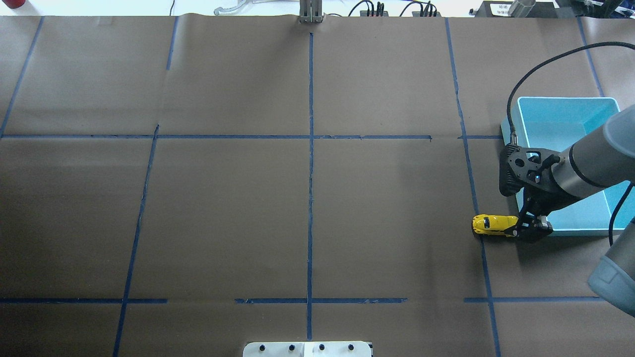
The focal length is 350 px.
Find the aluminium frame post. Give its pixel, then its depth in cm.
(310, 11), 99.2 cm
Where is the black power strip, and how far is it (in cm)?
(380, 11), 112.3 cm
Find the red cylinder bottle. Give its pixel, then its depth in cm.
(12, 4), 116.2 cm
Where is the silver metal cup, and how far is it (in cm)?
(518, 8), 107.6 cm
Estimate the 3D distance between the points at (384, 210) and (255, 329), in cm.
39.2
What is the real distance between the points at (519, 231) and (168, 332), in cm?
72.3
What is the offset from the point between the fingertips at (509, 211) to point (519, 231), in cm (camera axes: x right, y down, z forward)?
-1.6, 3.0, -6.4
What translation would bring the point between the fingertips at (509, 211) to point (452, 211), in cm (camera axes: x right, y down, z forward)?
-6.1, 1.3, 13.8
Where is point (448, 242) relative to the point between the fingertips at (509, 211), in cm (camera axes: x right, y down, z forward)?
-8.0, 8.0, 11.0
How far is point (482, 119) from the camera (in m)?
0.92
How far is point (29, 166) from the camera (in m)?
0.86
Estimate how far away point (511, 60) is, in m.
0.98
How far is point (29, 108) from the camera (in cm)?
91.5
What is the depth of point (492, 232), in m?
0.80
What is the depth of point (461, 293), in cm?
76.7
